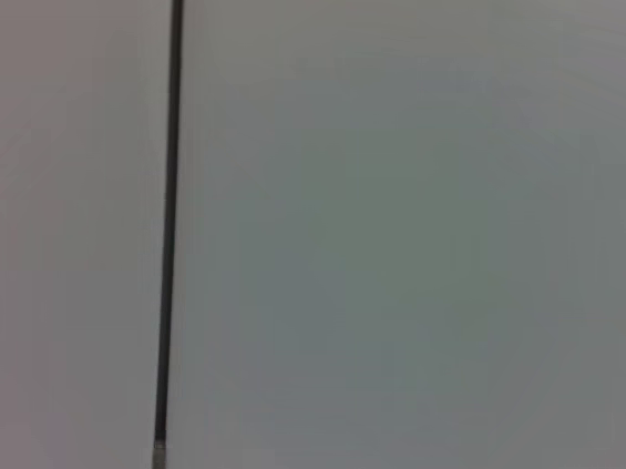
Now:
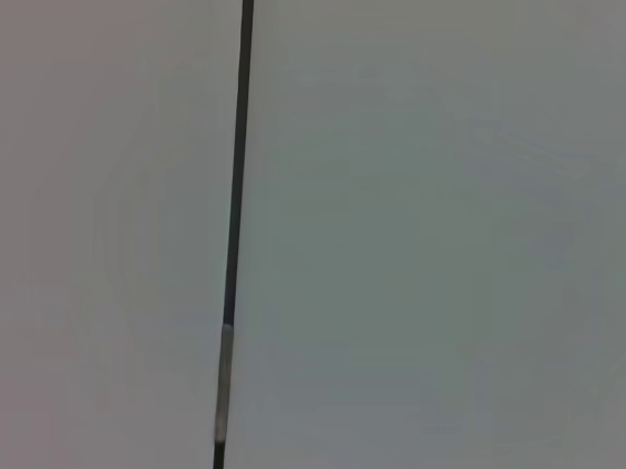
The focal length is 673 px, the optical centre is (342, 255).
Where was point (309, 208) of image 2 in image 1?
[248, 325]
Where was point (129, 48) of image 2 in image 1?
[53, 171]
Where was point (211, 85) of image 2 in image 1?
[142, 206]
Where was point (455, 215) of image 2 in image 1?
[395, 323]
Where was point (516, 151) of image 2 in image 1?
[450, 257]
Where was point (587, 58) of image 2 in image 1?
[512, 166]
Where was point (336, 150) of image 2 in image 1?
[274, 264]
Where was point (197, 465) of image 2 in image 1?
out of view
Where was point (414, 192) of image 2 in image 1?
[354, 302]
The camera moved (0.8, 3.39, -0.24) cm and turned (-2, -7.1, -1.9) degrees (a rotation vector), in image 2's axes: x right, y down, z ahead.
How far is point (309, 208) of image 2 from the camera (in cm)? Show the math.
Same point in image 1: (248, 325)
Lens distortion: small
Corrected for the turn = (248, 325) rotated by (2, 7.1, 1.9) degrees = (330, 299)
Shift in y = 299 - 208 = 91 px
Pixels from centre = 299 - 255 = 44 px
Depth = (focal length × move down - pixels from centre × move ahead) / shift = (673 × 3.39 - 44 × (-0.24)) / 91 = (2281.47 - (-10.56)) / 91 = 2292.03 / 91 = 25.2 cm
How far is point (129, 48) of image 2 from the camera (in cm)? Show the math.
Same point in image 1: (53, 171)
Lens distortion: small
Corrected for the turn = (53, 171) rotated by (2, 7.1, 1.9) degrees = (149, 143)
Shift in y = 143 - 48 = 95 px
Pixels from centre = 143 - 255 = -112 px
Depth = (focal length × move down - pixels from centre × move ahead) / shift = (673 × 3.39 - (-112) × (-0.24)) / 95 = (2281.47 - 26.88) / 95 = 2254.59 / 95 = 23.7 cm
